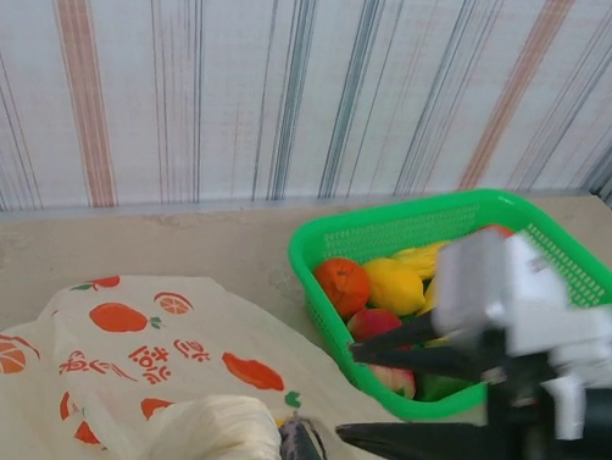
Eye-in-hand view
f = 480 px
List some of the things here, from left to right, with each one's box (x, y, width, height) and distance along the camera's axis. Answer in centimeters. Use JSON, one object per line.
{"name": "orange fruit", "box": [313, 257, 58, 63], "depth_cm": 54.6}
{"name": "red apple", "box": [347, 309, 55, 33], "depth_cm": 52.7}
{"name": "yellow lemon", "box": [363, 257, 62, 59], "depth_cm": 56.3}
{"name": "red apple", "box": [369, 365, 47, 34], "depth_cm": 48.3}

